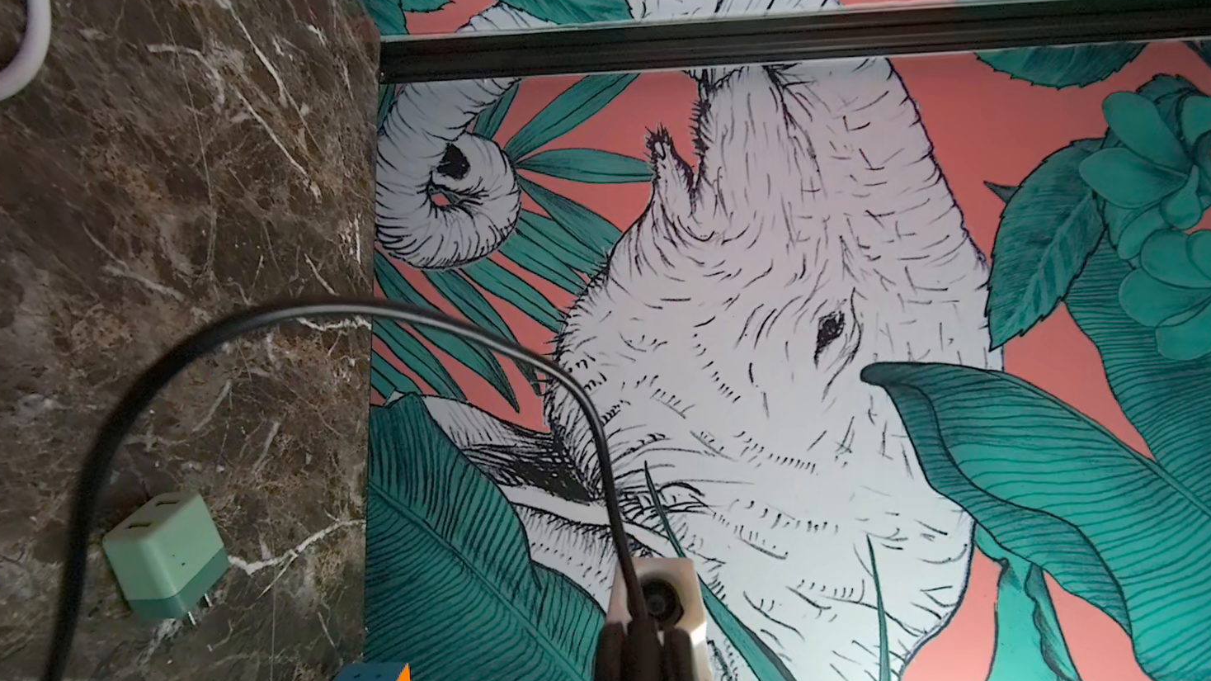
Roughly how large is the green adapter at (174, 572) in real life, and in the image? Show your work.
True span ≈ 5.5 cm
Edges: (144, 504), (192, 611)
Apparent span = √((192 − 144)² + (611 − 504)²) = 117 px
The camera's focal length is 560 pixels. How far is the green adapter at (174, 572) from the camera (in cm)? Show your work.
Distance from the camera = focal length × true span ÷ apparent span = 560 × 5.5 ÷ 117 = 26.3 cm
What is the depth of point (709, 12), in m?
0.620
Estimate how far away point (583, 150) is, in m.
0.652
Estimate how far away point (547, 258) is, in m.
0.637
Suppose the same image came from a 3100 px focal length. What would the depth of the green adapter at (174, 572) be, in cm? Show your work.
Distance from the camera = focal length × true span ÷ apparent span = 3100 × 5.5 ÷ 117 = 145.7 cm
